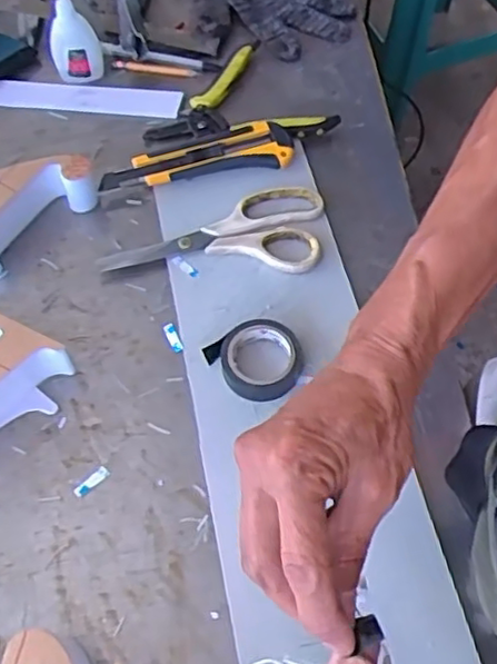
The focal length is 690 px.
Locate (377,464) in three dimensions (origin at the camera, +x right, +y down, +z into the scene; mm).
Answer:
(58, 59, 311)

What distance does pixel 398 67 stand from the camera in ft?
4.828

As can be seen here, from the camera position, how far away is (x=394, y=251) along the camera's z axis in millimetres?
573

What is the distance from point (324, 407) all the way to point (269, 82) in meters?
0.444

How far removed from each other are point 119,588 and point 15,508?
91 mm

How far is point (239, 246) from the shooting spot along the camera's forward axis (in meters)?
0.555

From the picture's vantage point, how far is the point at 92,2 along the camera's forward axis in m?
0.714

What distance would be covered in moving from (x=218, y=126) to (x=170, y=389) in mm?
257

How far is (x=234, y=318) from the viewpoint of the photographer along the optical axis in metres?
0.528

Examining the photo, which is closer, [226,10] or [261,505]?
[261,505]

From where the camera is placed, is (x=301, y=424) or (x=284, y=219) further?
(x=284, y=219)

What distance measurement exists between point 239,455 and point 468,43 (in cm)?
148.1

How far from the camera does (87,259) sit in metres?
0.560

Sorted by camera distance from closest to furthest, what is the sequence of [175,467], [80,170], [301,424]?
[301,424] → [175,467] → [80,170]

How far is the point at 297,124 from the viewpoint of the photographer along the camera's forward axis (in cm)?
61.8

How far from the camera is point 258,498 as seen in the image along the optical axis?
312 millimetres

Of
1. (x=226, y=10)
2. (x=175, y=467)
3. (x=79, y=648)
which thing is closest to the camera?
(x=79, y=648)

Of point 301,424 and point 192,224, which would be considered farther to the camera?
point 192,224

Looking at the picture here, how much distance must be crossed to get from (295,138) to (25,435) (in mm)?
339

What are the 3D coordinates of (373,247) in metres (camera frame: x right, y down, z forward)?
(0.103, -0.070, 0.569)

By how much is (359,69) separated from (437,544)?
455mm

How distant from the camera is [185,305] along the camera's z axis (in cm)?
53.7

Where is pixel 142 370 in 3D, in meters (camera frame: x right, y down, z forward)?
(-0.079, 0.029, 0.516)
